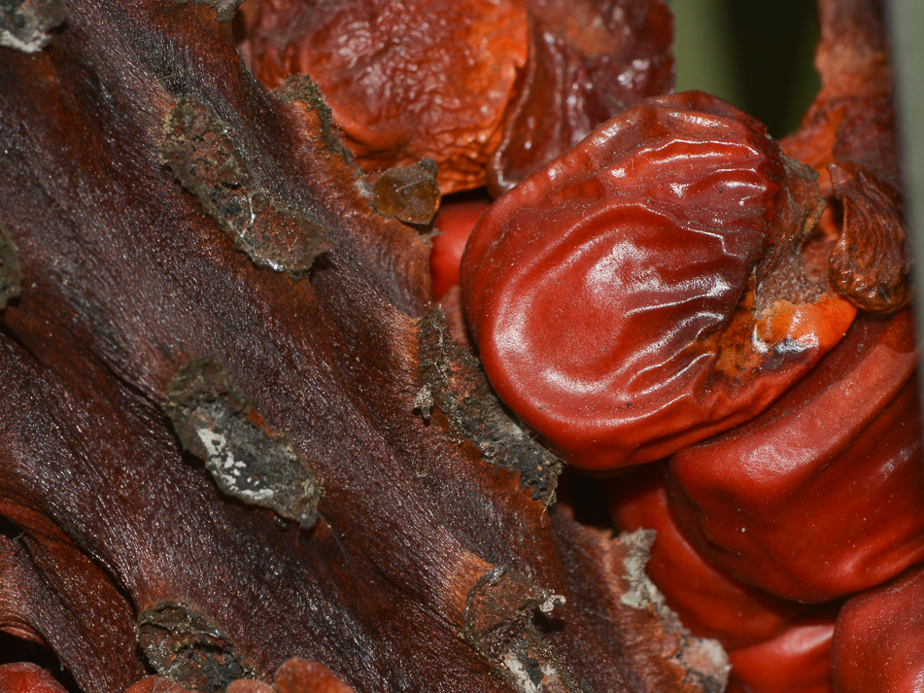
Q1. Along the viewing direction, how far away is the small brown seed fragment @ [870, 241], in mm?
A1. Approx. 102 mm

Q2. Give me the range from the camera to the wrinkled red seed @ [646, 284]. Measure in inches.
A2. Approx. 4 in

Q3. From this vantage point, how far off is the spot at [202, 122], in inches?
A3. Approx. 4 in

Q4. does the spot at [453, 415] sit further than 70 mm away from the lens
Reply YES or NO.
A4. YES

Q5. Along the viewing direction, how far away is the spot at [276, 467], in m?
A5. Approx. 0.09 m

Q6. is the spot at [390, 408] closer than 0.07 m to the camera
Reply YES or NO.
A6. NO

